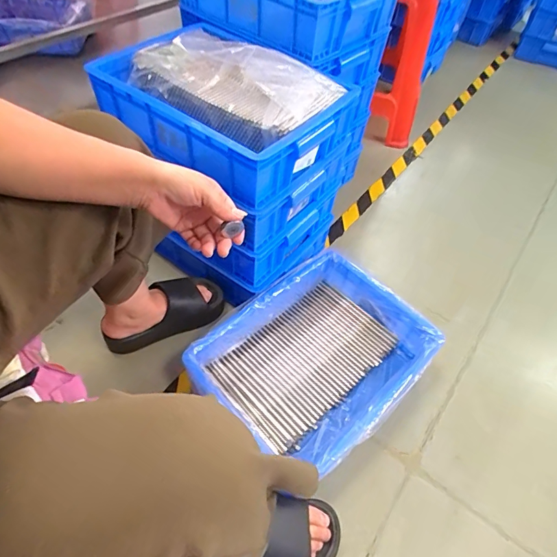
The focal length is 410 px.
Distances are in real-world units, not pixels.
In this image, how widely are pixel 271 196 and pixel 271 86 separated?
176mm

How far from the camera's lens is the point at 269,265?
2.659 ft

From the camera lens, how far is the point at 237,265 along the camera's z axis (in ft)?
2.62

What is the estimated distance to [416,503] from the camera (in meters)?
0.69

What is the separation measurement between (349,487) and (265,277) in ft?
1.33

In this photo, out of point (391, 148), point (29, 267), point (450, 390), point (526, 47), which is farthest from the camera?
point (526, 47)

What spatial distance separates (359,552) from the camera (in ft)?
2.11

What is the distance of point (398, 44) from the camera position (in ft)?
4.12

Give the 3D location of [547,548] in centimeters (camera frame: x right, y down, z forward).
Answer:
(43.5, 43.6, 65.6)

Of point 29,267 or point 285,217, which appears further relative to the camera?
point 285,217

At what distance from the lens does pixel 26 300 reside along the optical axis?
1.592 feet

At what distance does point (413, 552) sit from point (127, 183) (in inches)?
27.33

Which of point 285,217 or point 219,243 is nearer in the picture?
point 219,243

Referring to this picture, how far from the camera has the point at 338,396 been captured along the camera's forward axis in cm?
78.4

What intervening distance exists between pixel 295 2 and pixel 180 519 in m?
0.77

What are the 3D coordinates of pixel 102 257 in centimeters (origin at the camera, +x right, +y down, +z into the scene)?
(-22.9, -2.7, 53.0)

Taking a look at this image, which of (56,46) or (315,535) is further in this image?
(56,46)

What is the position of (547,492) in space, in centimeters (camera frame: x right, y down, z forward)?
(46.9, 37.3, 70.9)

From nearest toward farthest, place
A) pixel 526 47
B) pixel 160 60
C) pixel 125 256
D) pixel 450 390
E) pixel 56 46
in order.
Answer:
pixel 125 256 → pixel 160 60 → pixel 450 390 → pixel 56 46 → pixel 526 47

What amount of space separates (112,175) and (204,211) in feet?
0.37

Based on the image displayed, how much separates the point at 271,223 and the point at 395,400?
0.37 meters

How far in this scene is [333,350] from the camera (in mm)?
834

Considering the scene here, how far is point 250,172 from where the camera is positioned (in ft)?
2.00
